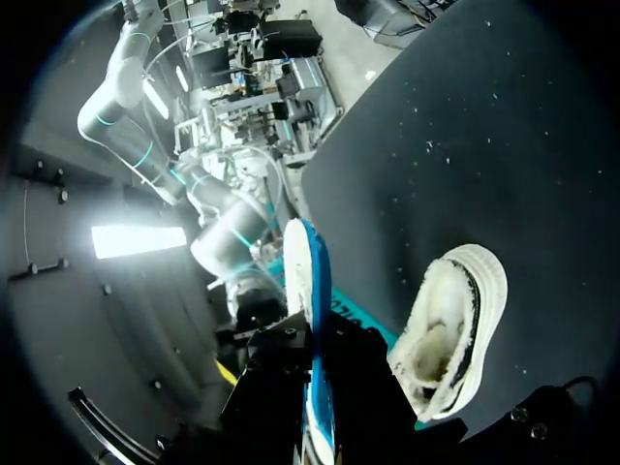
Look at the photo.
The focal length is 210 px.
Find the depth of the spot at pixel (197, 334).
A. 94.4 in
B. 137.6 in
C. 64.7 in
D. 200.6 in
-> B. 137.6 in
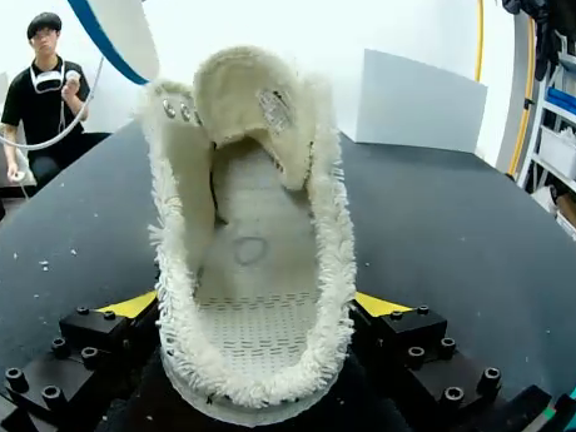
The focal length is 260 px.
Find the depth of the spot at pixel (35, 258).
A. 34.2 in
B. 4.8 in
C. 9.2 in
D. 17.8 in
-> B. 4.8 in
